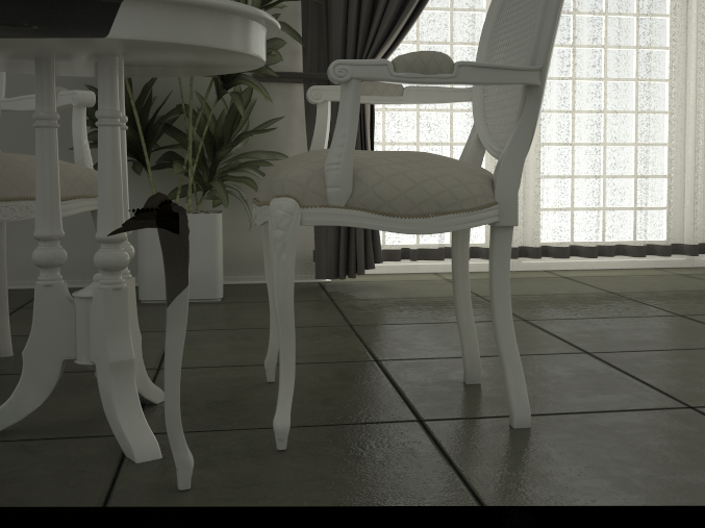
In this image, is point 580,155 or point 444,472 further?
point 580,155

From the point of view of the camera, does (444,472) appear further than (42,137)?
No

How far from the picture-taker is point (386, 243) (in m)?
4.33

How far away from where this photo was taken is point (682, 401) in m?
2.08

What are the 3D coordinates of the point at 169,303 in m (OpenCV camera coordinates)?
(-0.30, 0.06, 1.53)

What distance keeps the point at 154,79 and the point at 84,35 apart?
1.77m

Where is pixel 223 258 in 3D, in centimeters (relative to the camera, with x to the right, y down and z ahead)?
(-55, -2, 395)

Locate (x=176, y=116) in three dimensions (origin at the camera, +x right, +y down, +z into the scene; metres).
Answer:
(-0.71, -0.60, 3.74)

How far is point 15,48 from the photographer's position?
1.66 metres

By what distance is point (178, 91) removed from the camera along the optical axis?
4.20 meters

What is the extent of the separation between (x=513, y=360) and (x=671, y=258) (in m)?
3.26

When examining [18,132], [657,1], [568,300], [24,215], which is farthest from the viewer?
[657,1]

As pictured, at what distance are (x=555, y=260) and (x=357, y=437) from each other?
123 inches

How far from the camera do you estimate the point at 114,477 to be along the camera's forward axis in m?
1.62

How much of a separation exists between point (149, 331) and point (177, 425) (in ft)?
5.20

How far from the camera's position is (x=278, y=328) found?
5.75 ft

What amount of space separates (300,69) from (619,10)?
5.13 ft

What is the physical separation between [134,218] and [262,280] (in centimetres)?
283

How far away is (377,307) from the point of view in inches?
139

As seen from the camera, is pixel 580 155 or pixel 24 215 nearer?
pixel 24 215

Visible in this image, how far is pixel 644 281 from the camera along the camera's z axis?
14.0 feet

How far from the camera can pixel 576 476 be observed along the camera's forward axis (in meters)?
1.58

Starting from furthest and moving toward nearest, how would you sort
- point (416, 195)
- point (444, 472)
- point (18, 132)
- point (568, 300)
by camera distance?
1. point (18, 132)
2. point (568, 300)
3. point (416, 195)
4. point (444, 472)
